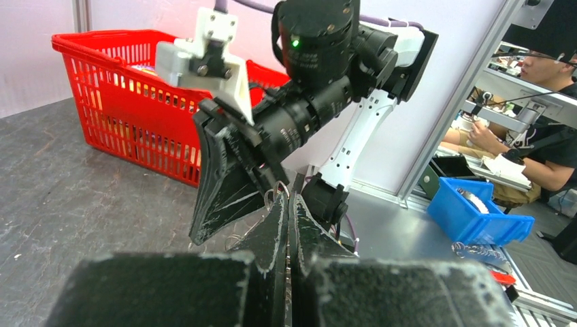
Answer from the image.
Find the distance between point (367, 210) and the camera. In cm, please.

78.6 cm.

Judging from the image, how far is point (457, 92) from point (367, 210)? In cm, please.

37.8 cm.

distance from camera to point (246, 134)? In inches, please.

8.7 in.

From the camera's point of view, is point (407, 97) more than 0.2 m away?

Yes.

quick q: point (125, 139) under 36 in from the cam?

Yes.

